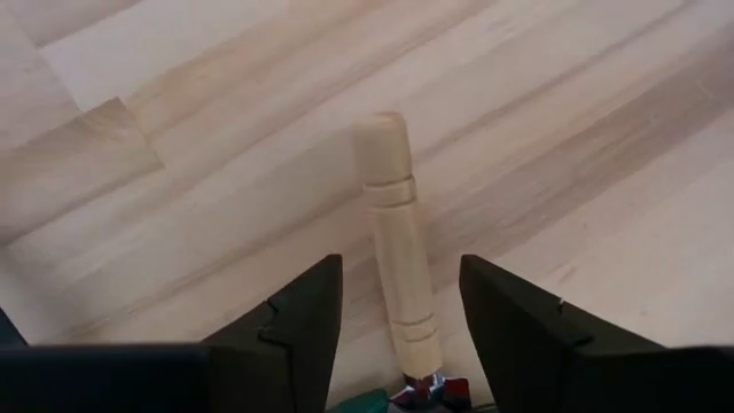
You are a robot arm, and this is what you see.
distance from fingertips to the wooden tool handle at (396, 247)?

About 1.4 cm straight-line.

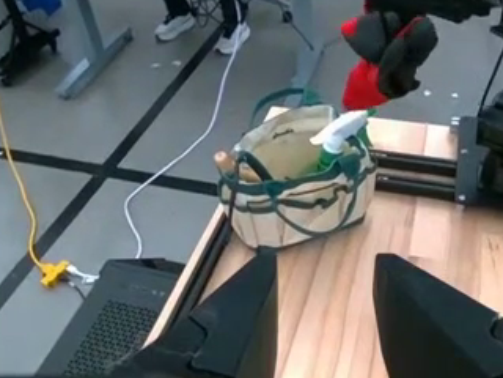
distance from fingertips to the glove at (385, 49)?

About 37.7 cm straight-line.

